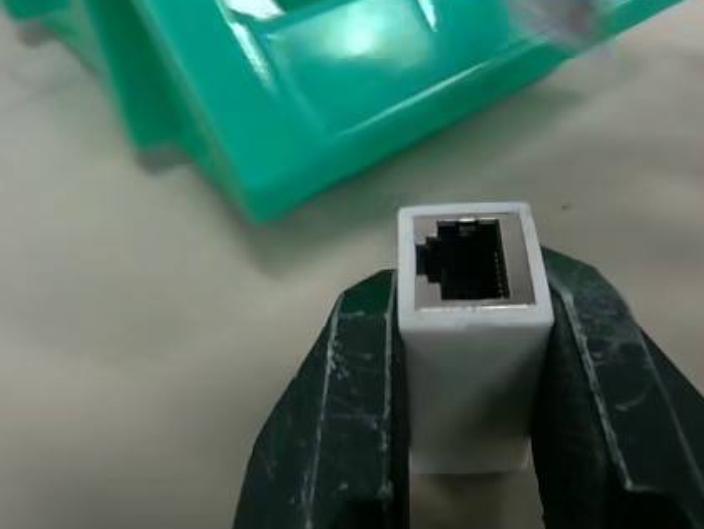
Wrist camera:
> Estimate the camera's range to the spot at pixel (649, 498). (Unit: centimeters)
5.6
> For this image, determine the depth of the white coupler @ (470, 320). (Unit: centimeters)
7.4
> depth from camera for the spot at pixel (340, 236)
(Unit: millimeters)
137
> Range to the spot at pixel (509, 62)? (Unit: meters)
0.136
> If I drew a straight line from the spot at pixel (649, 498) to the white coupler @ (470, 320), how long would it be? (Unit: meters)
0.026
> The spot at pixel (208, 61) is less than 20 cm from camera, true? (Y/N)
Y.
